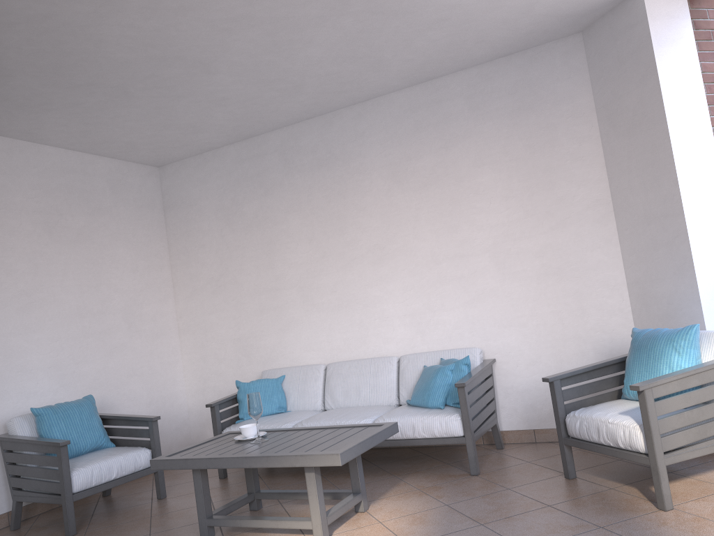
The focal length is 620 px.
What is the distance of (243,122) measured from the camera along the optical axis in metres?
5.32

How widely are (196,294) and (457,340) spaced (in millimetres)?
2663

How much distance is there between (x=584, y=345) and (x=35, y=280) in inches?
166

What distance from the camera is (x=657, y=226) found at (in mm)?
3986

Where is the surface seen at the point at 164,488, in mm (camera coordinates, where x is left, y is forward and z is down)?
(1419, 4550, 1624)

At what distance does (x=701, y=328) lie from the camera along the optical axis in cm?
376

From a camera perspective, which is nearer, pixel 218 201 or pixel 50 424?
pixel 50 424

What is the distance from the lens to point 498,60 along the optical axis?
15.5 feet

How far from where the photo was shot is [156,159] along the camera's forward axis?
19.7 ft

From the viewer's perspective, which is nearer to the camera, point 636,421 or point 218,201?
point 636,421

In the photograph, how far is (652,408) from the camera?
2957 mm

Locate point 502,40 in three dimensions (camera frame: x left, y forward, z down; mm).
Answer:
(-1035, 4401, -1615)

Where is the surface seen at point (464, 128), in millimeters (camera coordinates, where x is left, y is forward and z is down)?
(-843, 4838, -1094)

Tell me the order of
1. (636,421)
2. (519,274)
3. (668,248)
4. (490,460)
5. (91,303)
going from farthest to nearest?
(91,303)
(519,274)
(490,460)
(668,248)
(636,421)

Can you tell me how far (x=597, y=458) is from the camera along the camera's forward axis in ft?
13.0

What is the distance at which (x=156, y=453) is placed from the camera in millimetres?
4545

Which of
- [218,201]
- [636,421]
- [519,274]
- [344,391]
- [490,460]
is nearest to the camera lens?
[636,421]

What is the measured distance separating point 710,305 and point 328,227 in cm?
295

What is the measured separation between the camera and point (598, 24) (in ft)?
14.0

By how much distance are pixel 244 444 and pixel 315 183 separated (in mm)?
2561

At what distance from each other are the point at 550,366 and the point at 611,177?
4.64ft

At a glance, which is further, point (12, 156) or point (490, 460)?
point (12, 156)

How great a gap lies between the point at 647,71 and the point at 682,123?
1.30 feet
